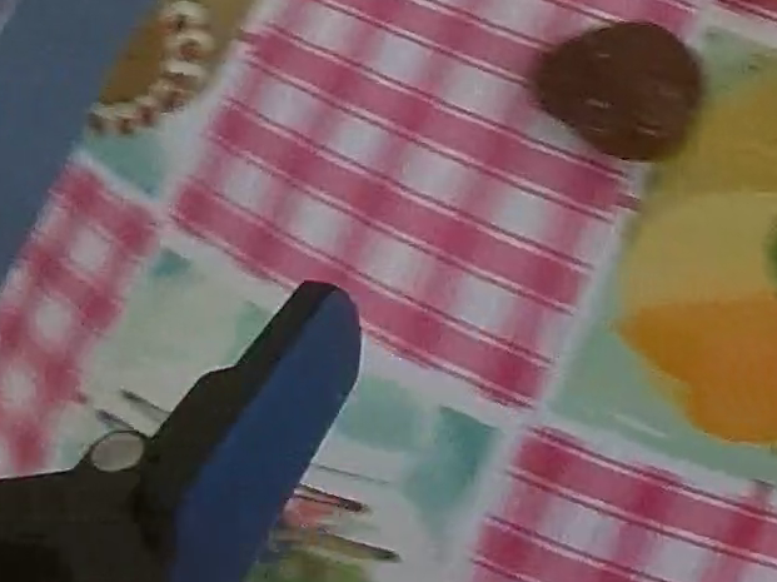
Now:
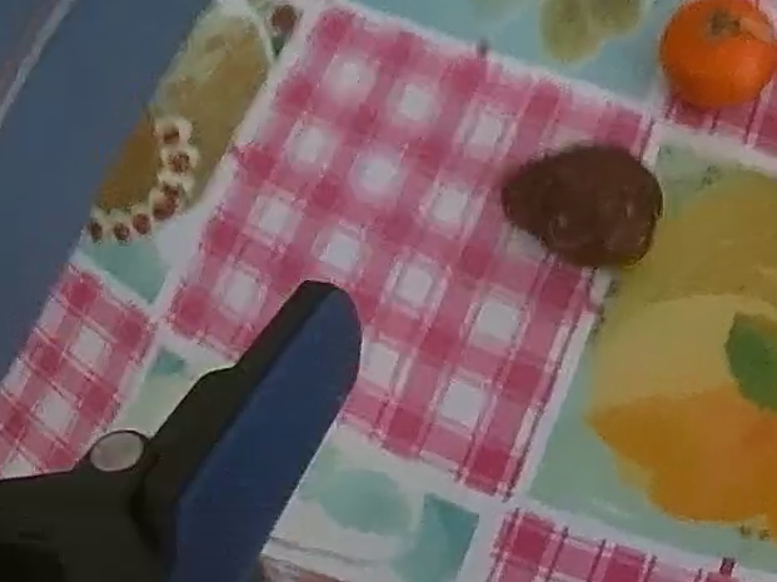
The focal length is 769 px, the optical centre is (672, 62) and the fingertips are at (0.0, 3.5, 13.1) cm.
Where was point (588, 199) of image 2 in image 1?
[625, 85]
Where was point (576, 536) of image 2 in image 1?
[600, 454]
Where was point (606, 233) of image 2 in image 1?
[643, 122]
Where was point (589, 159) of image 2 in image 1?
[628, 42]
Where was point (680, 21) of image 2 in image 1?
out of view
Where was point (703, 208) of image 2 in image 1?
[749, 97]
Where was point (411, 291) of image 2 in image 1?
[431, 183]
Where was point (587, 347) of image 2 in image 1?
[621, 244]
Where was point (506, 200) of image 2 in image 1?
[536, 85]
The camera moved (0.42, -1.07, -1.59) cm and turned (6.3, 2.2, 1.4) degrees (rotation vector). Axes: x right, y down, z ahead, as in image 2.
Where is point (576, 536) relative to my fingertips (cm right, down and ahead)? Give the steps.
In image 1: (600, 454)
Lens distortion: too large to triangulate
Depth by eye ~ 17.7 cm
Right of the camera ~ -2.6 cm
Down from the camera ~ 12.7 cm
Offset = (right, down, depth) - fingertips = (-2.6, 12.7, 17.7) - (0.0, 3.5, 13.1) = (-2.6, 9.2, 4.6) cm
Between the fingers? no
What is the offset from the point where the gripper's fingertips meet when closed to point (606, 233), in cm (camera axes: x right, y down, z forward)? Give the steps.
In image 1: (643, 122)
Lens distortion: too large to triangulate
Depth by eye ~ 19.7 cm
Right of the camera = (x - centre x) * depth / focal length = (606 - 672) * 19.7 / 769 = -1.7 cm
Down from the camera = (y - centre y) * depth / focal length = (233 - 62) * 19.7 / 769 = 4.4 cm
Offset = (right, down, depth) - fingertips = (-1.7, 4.4, 19.7) - (0.0, 3.5, 13.1) = (-1.7, 0.9, 6.6) cm
Between the fingers? no
